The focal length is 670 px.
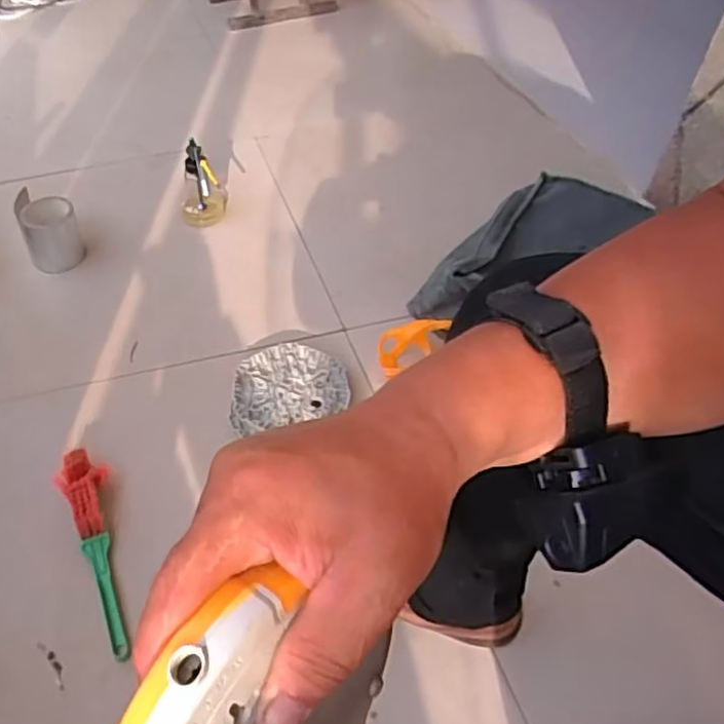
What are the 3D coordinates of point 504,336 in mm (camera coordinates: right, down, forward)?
(56, -12, 298)

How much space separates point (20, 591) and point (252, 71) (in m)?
1.190

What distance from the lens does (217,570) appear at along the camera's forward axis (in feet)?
0.764

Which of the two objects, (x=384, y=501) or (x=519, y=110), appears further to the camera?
(x=519, y=110)

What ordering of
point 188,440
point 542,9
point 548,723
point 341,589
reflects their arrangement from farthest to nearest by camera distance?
point 542,9 → point 188,440 → point 548,723 → point 341,589

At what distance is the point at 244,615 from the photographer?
230 millimetres

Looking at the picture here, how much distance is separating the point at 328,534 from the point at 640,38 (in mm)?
1614

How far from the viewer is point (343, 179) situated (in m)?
1.287

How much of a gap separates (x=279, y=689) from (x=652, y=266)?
0.231m

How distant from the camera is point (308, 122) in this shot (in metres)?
1.353

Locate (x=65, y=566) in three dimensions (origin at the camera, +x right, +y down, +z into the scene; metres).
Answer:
(-0.344, 0.234, 0.742)

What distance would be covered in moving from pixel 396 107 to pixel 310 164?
0.255 meters

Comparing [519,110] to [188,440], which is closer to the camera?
[188,440]

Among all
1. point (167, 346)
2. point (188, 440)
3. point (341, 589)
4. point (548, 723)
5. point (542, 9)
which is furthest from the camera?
point (542, 9)

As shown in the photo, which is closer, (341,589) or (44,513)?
(341,589)

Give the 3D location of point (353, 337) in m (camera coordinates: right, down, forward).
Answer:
(-0.021, -0.040, 1.017)

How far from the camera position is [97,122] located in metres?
1.255

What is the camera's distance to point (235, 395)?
0.918m

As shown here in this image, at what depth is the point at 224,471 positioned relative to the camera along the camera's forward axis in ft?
0.814

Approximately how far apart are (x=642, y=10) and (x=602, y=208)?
0.742 metres

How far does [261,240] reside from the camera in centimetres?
112.7

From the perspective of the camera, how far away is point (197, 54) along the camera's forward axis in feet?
5.566

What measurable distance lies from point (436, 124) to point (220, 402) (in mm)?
790
